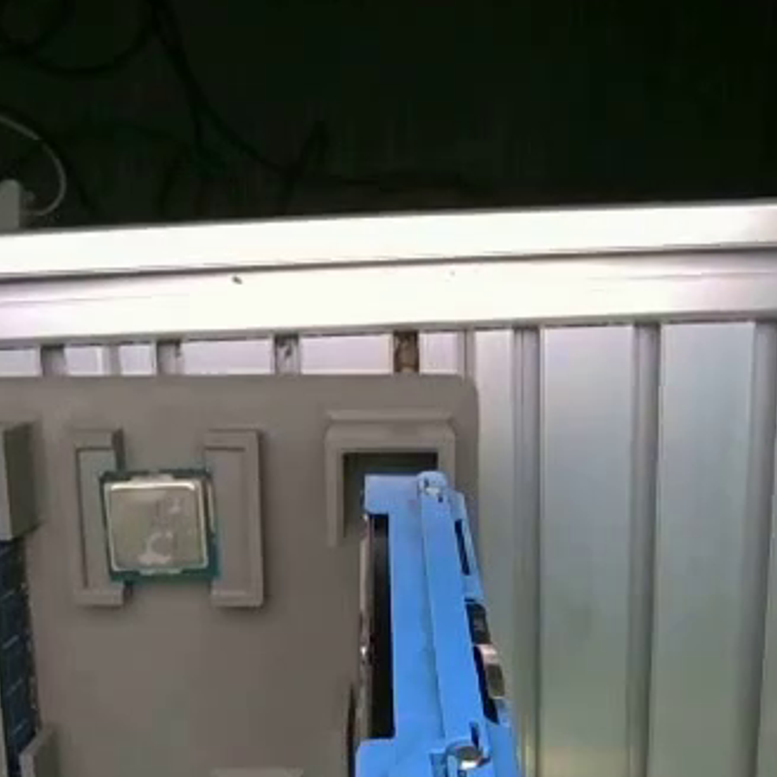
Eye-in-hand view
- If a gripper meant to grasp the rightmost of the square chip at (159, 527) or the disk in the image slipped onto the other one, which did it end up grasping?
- The square chip.
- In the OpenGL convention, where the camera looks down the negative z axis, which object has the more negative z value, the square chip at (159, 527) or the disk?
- The square chip.
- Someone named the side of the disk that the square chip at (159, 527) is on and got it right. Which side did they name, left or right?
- Left.
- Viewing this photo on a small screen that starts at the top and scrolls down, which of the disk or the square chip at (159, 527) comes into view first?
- The square chip.
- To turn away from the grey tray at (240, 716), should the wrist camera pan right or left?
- Right.
